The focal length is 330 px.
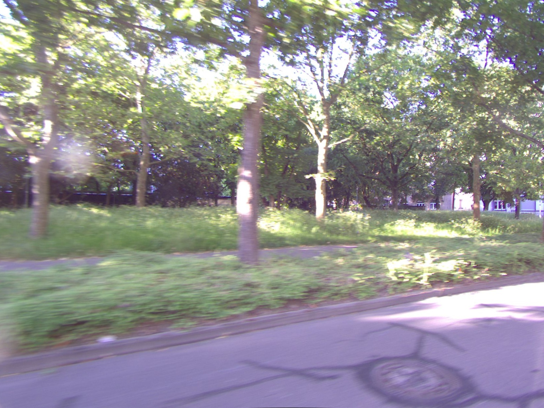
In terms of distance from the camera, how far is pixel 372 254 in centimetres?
726

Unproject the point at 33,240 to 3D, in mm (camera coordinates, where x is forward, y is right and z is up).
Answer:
(8621, -5838, -871)

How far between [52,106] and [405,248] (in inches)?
399

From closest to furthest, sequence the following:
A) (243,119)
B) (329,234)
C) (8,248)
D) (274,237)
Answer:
1. (243,119)
2. (8,248)
3. (274,237)
4. (329,234)

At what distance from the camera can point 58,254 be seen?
819 centimetres

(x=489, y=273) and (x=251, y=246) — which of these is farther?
(x=489, y=273)

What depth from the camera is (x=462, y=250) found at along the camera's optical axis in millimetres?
7353

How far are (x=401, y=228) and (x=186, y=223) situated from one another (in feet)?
29.9

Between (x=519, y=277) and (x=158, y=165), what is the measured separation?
2220 cm

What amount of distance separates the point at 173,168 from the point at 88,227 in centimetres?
1479

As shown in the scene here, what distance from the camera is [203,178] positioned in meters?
26.2

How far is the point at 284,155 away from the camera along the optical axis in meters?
18.0

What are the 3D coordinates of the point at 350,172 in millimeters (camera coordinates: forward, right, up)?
(27596, 6547, 2493)

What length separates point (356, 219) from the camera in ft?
48.6

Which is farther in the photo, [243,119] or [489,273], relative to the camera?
[489,273]

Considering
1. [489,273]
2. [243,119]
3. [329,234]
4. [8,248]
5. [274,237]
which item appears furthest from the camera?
[329,234]

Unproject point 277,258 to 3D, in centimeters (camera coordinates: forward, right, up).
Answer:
(702, 14, -110)

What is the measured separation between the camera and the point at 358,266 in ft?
22.1

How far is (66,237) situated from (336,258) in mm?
6923

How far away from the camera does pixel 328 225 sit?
514 inches

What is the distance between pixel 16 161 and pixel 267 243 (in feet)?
63.6

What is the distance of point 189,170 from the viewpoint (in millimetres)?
25509

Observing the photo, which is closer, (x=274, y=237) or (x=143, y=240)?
(x=143, y=240)
